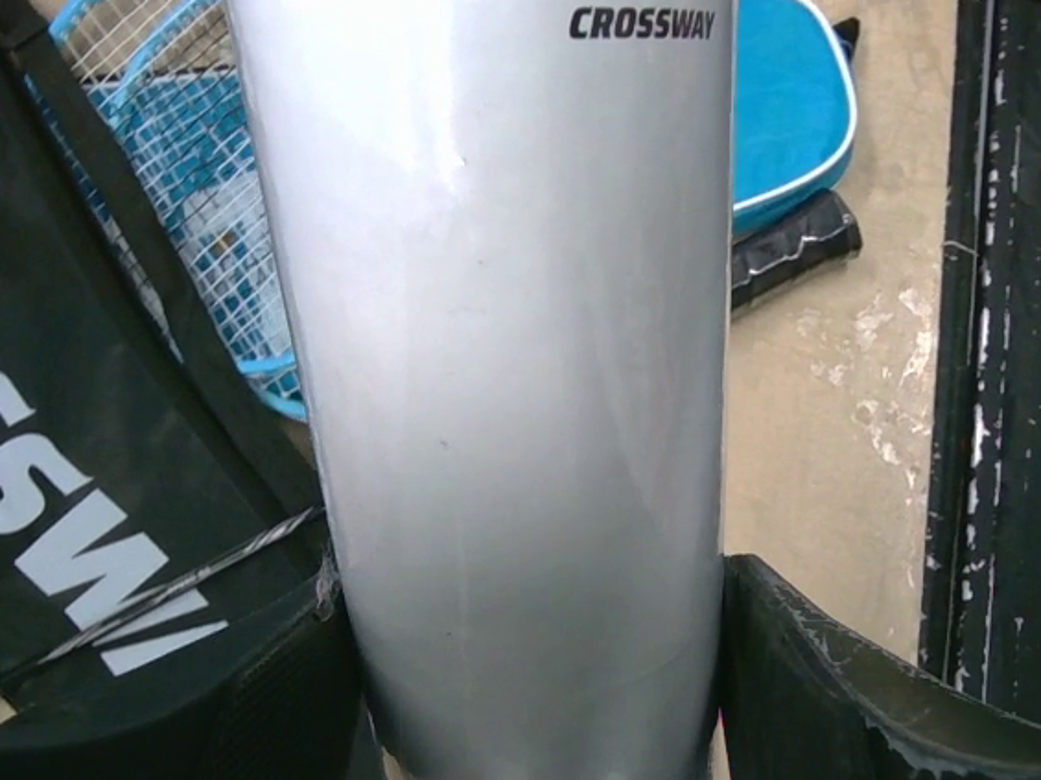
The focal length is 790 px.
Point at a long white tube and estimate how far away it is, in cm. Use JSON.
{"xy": [492, 124], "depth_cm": 7.9}
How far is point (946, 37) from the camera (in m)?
0.351
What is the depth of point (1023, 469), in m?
0.301
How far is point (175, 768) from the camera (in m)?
0.076
